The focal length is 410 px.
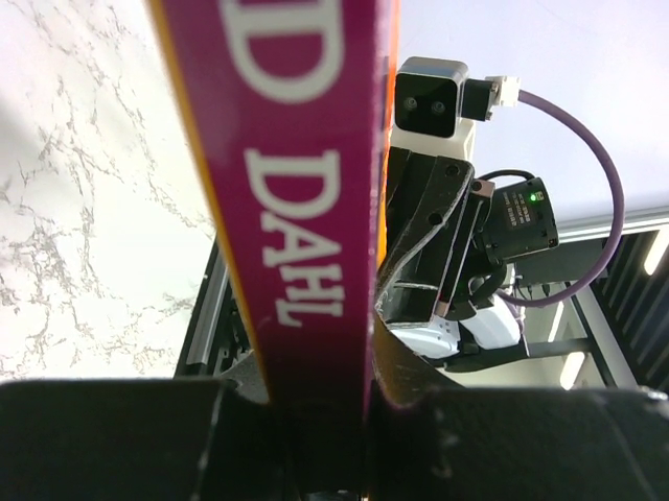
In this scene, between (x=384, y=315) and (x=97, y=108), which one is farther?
(x=97, y=108)

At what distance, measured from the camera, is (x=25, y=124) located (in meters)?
0.277

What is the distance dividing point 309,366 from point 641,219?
0.916 meters

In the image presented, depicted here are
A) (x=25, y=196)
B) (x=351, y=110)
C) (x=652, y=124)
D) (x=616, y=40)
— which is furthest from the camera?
(x=652, y=124)

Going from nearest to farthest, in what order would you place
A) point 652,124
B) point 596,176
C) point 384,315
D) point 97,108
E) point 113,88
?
point 384,315 < point 97,108 < point 113,88 < point 652,124 < point 596,176

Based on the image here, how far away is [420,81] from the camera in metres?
0.244

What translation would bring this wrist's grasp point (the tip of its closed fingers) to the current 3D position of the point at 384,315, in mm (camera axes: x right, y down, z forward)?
(25, 16, 72)

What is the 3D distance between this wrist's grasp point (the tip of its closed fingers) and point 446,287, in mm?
125

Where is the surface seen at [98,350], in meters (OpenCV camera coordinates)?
(-0.185, 0.075, 0.310)

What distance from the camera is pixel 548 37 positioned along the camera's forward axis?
0.546m

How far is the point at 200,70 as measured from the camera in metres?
0.039

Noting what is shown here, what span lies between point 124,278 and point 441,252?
26.9 cm

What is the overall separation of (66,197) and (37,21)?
0.431ft

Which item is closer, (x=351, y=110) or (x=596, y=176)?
(x=351, y=110)

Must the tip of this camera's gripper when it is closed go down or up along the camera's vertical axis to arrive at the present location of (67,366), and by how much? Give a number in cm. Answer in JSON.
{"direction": "down", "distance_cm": 6.1}

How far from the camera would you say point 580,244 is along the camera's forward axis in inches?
36.34

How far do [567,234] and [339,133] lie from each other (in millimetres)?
875

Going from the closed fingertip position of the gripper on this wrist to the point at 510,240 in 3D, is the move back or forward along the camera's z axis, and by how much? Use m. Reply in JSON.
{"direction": "forward", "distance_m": 0.153}

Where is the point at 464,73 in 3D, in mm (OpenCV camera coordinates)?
(74, -106, 242)

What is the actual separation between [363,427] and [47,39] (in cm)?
37.5

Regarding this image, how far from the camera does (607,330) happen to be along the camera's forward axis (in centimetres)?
355.2

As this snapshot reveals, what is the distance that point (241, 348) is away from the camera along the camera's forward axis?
506 mm

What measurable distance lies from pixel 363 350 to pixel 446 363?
0.562m

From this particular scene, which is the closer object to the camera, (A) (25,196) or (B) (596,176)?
(A) (25,196)

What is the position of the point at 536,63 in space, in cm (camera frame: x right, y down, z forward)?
(27.7, -26.7, 57.3)

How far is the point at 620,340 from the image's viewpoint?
3531mm

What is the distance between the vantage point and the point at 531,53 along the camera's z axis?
56.3cm
